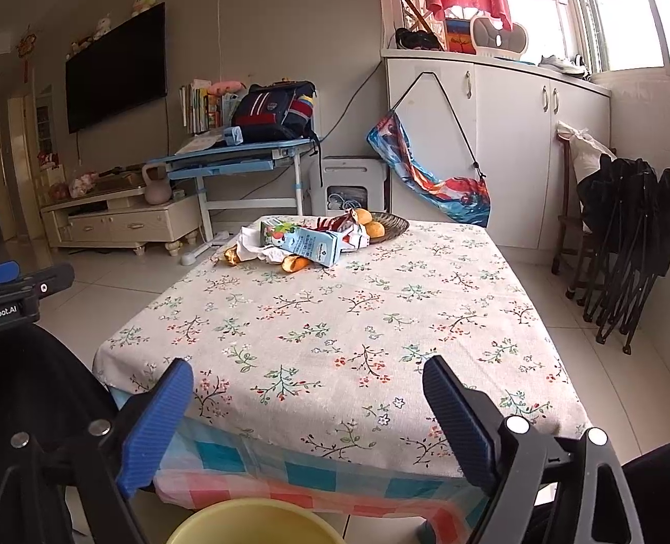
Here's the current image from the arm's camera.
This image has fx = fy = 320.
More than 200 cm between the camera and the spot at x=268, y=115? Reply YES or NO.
NO
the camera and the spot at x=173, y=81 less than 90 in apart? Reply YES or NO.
YES
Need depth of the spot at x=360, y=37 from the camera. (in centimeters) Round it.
Close to 130 cm.
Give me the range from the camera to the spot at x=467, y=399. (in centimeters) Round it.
It's 8 cm away.
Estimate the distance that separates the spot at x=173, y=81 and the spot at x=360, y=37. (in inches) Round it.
Approximately 46 in.
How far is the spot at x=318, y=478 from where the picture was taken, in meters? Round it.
Somewhere near 0.28 m.
